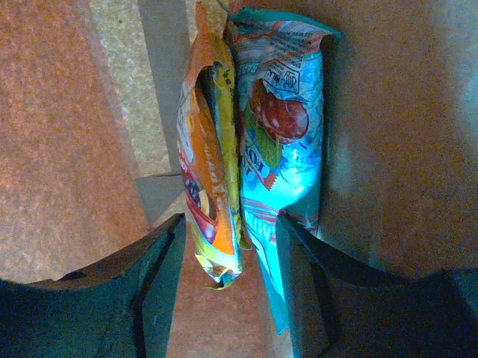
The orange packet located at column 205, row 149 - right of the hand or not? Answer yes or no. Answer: No.
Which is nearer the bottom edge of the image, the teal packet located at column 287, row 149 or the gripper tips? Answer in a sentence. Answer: The gripper tips are nearer the bottom of the image than the teal packet located at column 287, row 149.
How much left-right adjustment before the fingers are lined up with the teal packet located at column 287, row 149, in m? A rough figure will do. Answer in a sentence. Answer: To be in line with the teal packet located at column 287, row 149, the fingertips should slide 0.02 meters to the right.
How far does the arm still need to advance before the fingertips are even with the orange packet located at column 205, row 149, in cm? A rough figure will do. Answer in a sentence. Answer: The axial distance from the jaws to the orange packet located at column 205, row 149 is 2 centimeters.
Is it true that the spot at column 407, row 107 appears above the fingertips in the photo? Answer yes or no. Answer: Yes.
